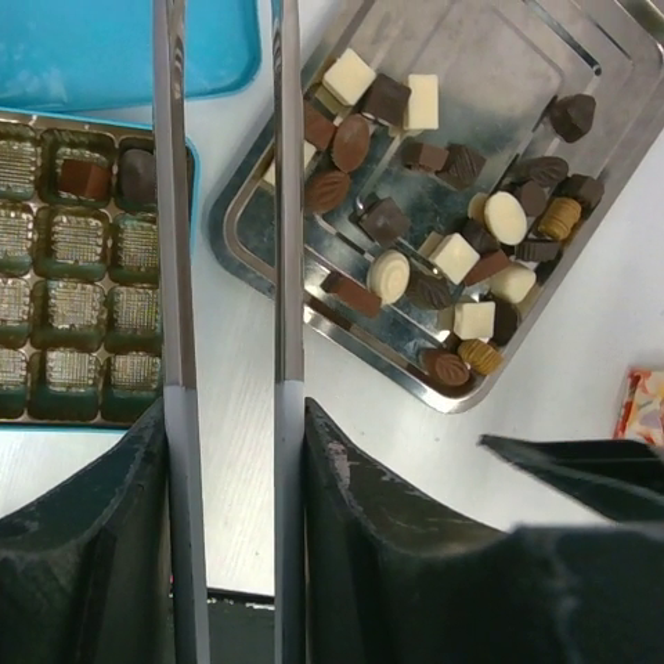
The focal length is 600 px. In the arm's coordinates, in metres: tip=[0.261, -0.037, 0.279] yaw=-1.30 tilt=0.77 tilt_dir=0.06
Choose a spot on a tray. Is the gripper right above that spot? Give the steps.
Tray: at (8, 321)
Where the gripper would land: (162, 309)
Error right in the picture ≈ -0.093 m
Error up in the picture ≈ -0.001 m
Picture right, in the arm's axes = (cos(yaw), sin(yaw)) = (cos(-1.30), sin(-1.30)) = (0.267, -0.964)
Picture up, in the arm's axes = (-sin(yaw), cos(yaw)) = (0.964, 0.267)
Move = error right × picture right + error up × picture up = -0.093 × (0.267, -0.964) + (-0.001) × (0.964, 0.267) = (-0.026, 0.089) m
New position = tip + move = (0.261, -0.037) + (-0.026, 0.089) = (0.235, 0.052) m
Distance to move = √((-0.026)² + 0.089²) = 0.093 m
Lined up (within 0.02 m)? 0.093 ≥ 0.02, so no
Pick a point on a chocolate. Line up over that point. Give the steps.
Chocolate: at (350, 139)
Where the gripper would land: (162, 309)
Error right in the picture ≈ 0.126 m
Error up in the picture ≈ 0.113 m
Picture right, in the arm's axes = (cos(yaw), sin(yaw)) = (cos(-1.30), sin(-1.30)) = (0.267, -0.964)
Picture up, in the arm's axes = (-sin(yaw), cos(yaw)) = (0.964, 0.267)
Move = error right × picture right + error up × picture up = 0.126 × (0.267, -0.964) + 0.113 × (0.964, 0.267) = (0.143, -0.091) m
New position = tip + move = (0.261, -0.037) + (0.143, -0.091) = (0.404, -0.128) m
Distance to move = √(0.143² + (-0.091)²) = 0.169 m
Lined up before the move (within 0.02 m)? 0.169 ≥ 0.02, so no
